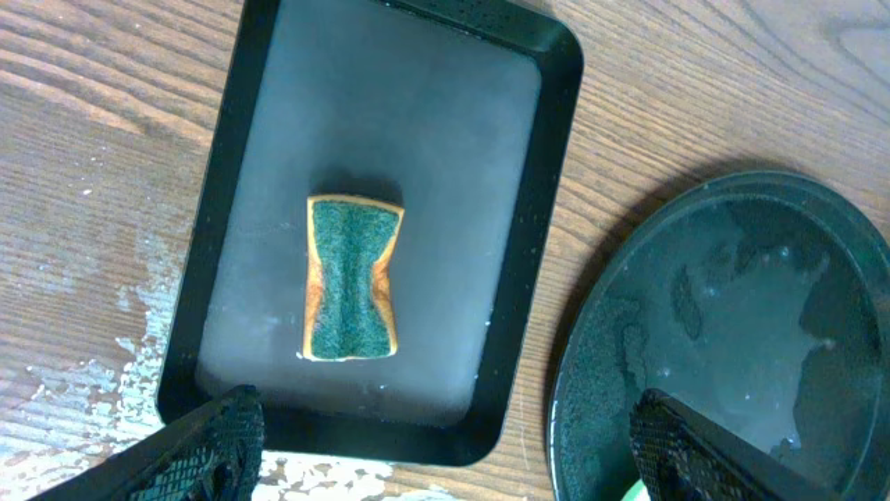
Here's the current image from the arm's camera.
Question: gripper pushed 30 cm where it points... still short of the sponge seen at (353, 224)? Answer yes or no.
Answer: no

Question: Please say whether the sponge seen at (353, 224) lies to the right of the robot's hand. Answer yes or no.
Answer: no

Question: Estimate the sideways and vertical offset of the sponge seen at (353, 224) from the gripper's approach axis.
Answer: left by 5.2 cm / down by 2.4 cm

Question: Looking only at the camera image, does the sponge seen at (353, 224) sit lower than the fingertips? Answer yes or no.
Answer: no

